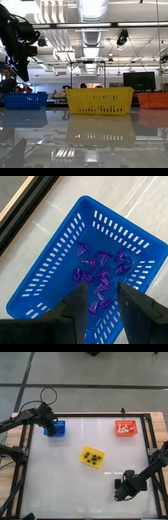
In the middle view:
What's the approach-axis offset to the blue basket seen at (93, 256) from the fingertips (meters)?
0.11 meters
